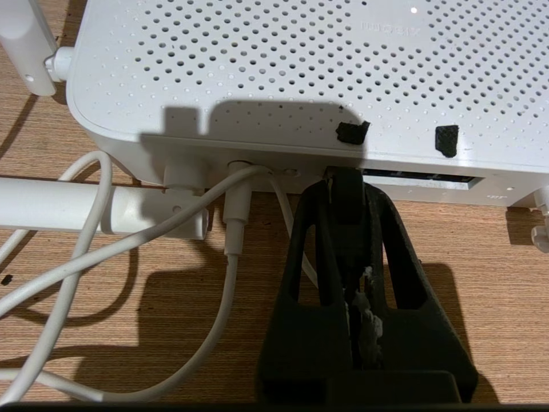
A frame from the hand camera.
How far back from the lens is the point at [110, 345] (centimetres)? ~12.4 cm
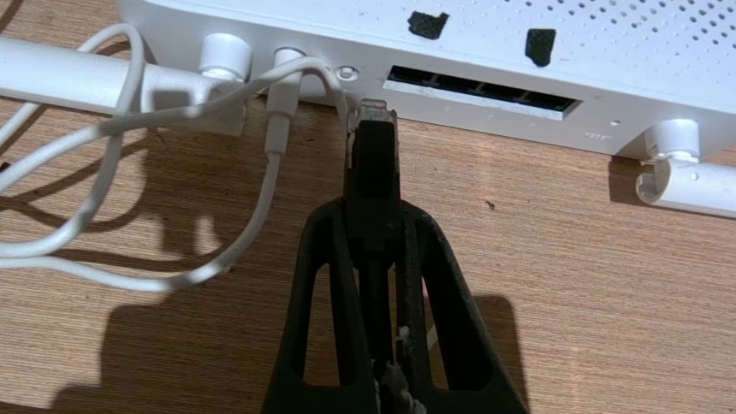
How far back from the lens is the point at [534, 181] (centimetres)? ~18.4 cm
